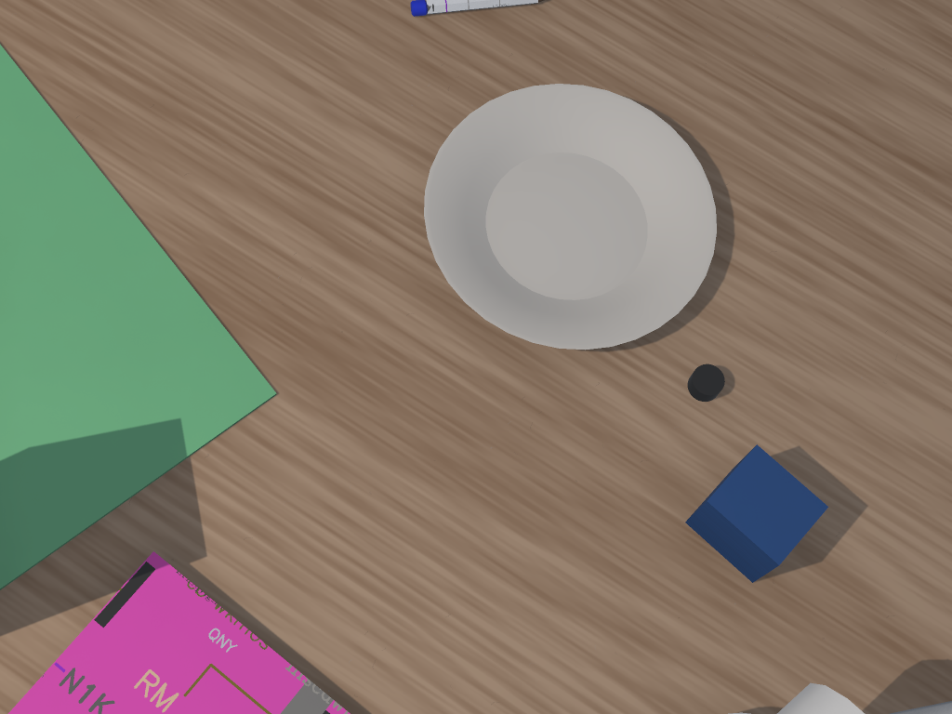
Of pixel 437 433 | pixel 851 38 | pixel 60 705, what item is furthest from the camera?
pixel 851 38

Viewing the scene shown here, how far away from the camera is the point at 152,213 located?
2.500ft

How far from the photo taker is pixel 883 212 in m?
0.803

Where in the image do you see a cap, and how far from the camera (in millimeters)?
(706, 382), 741 millimeters

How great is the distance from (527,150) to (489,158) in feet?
0.084

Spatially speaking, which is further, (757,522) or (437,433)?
(437,433)

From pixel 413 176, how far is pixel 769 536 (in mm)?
299

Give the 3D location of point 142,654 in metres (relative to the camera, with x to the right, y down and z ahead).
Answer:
(-0.169, 0.151, 0.661)

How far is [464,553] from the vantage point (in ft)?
2.320

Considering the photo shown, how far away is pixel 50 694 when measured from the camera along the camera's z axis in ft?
2.135

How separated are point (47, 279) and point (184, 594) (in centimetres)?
20.2

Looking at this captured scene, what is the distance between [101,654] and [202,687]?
54 millimetres

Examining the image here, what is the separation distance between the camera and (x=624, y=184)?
2.593ft

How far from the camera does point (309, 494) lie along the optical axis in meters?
0.711

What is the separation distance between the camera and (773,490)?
68.3cm

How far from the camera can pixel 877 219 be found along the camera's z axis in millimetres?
801

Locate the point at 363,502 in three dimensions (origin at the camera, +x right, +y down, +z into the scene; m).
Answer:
(-0.061, 0.080, 0.712)

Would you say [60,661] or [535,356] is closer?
[60,661]
